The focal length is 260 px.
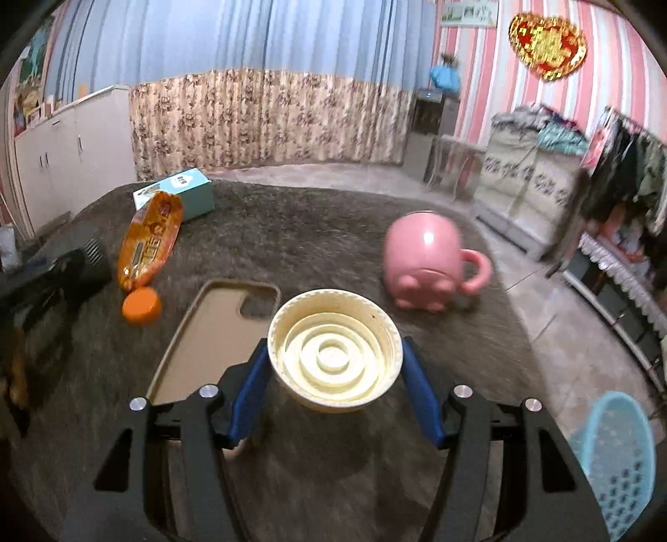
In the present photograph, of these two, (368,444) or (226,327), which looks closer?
(368,444)

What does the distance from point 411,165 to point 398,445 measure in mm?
2819

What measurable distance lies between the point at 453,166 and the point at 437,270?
8.313 ft

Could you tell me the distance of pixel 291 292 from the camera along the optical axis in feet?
0.75

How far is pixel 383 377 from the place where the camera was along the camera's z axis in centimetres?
10.0

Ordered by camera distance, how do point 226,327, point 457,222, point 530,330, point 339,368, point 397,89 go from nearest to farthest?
point 339,368, point 226,327, point 457,222, point 530,330, point 397,89

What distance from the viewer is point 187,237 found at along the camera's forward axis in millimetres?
279

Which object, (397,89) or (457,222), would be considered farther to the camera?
(397,89)

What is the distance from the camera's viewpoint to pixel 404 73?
6.678 ft

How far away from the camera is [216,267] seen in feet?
0.80

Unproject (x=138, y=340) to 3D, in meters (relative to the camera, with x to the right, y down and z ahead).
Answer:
(-0.163, 0.055, 0.161)

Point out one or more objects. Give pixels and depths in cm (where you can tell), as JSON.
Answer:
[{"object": "cream round lid", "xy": [329, 329], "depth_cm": 11.9}, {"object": "snack bag", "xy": [150, 238], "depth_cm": 24.6}, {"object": "light blue basket", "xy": [617, 459]}, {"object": "pink mug", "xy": [425, 259], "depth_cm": 20.0}, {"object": "tan phone case", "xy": [217, 329], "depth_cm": 18.5}]

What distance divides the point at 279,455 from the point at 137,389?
11.2cm

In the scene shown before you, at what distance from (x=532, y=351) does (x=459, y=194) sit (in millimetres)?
2421

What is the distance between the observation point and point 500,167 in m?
1.50

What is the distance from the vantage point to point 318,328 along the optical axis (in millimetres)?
117

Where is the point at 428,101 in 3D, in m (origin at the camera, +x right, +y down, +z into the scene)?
(0.956, -1.762, 2.070)

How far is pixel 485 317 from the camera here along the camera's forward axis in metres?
0.22
